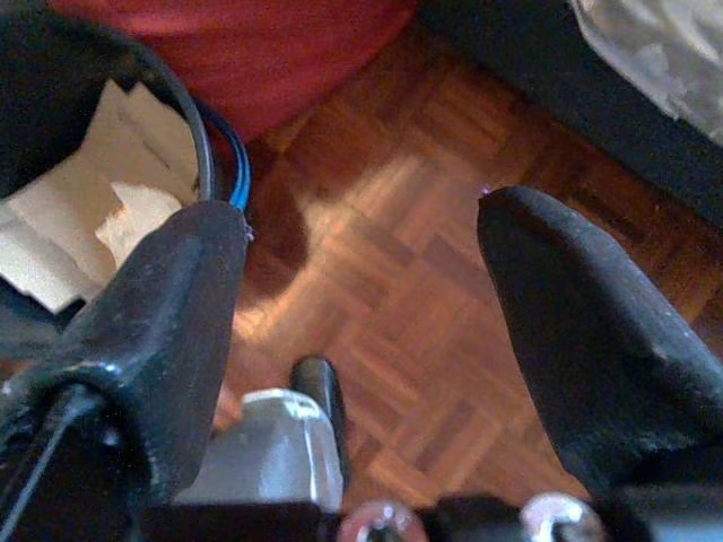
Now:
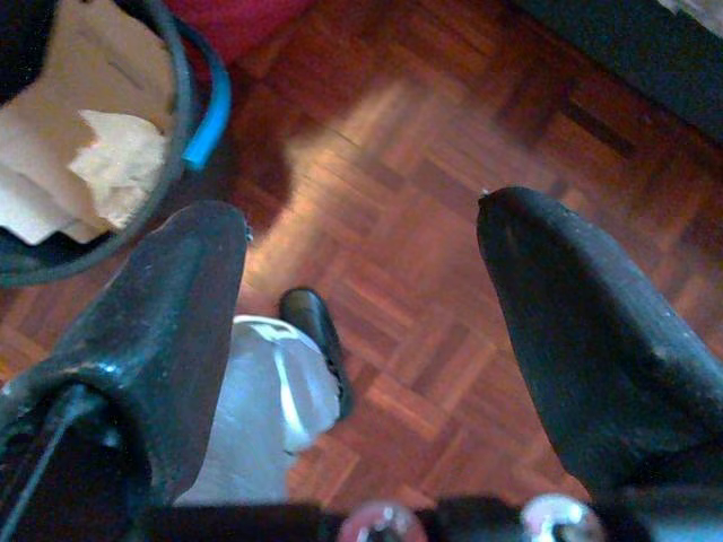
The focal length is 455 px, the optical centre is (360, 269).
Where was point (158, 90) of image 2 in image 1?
[185, 171]
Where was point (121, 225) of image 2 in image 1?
hidden
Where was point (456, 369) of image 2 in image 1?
[461, 448]
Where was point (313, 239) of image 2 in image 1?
[323, 309]
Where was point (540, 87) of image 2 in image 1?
[550, 172]
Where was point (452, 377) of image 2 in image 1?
[456, 456]
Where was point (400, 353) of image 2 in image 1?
[404, 428]
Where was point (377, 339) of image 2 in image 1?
[382, 412]
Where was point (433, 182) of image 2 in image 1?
[443, 258]
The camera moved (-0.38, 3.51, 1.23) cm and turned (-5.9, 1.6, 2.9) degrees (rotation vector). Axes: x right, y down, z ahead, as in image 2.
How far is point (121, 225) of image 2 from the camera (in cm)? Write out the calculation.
Same point in image 1: hidden, so can't triangulate
Estimated depth ≈ 44.8 cm
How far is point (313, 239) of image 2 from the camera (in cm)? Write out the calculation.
Same point in image 1: (323, 309)
Lens distortion: small
Corrected for the turn = (323, 309) rotated by (5.9, -1.6, -2.9) degrees = (311, 264)
Disparity in y = 264 − 239 = 25 px
Pixels from centre = 264 − 269 = -5 px
Depth = (focal length × move down − pixels from centre × move ahead) / disparity = (455 × 3.51 − (-5) × 1.23) / 25 = (1597.05 − (-6.15)) / 25 = 1603.2 / 25 = 64.1 cm
